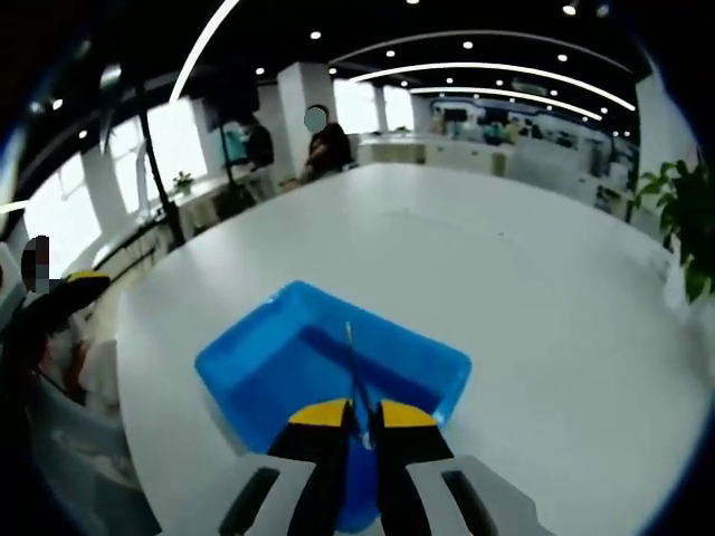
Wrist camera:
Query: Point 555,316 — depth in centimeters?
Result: 20.2 cm
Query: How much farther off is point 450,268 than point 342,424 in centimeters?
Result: 21.9 cm
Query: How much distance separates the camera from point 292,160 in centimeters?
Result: 368.7 cm
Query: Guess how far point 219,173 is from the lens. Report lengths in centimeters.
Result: 316.8 cm
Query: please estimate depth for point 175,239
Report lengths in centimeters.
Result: 64.9 cm
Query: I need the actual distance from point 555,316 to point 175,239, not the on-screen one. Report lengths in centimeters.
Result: 101.2 cm
